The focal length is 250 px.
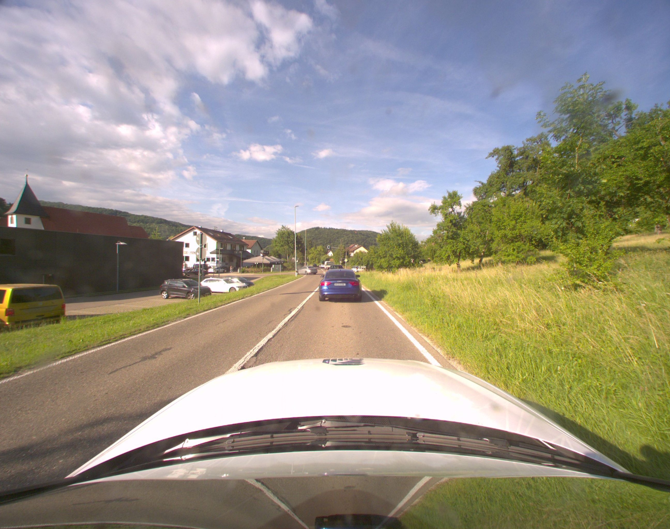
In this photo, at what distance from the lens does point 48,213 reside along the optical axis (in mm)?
57923

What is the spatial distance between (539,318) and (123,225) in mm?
92245

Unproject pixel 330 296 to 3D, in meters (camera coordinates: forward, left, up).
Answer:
(9.79, 0.34, -1.30)

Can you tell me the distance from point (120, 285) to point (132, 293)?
3.67 meters

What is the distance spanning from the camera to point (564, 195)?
8354 mm

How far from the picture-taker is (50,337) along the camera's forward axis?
6.73 metres

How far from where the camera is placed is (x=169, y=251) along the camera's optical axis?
3201 centimetres

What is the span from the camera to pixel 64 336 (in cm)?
635

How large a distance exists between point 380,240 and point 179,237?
49005 mm

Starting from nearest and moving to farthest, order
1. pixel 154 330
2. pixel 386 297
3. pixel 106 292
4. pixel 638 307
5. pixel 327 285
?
pixel 638 307 < pixel 154 330 < pixel 327 285 < pixel 386 297 < pixel 106 292

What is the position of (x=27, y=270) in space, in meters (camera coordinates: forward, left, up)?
(19.95, 24.88, -0.58)

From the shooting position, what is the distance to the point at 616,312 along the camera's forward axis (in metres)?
4.67

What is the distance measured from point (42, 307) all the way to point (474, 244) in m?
29.1

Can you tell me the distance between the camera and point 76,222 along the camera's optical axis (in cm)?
6144

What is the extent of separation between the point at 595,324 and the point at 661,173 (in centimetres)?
1004

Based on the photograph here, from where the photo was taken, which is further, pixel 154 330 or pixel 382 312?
pixel 382 312

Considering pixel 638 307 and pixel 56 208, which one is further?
pixel 56 208

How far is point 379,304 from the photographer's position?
9.45 m

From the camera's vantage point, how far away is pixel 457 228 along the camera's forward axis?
25.5 m

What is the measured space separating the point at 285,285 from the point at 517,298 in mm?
15895

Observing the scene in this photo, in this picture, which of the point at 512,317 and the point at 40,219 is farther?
the point at 40,219

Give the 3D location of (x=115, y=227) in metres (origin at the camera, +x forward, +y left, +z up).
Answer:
(68.16, 60.99, 9.59)

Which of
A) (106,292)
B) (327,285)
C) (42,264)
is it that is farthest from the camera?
(106,292)
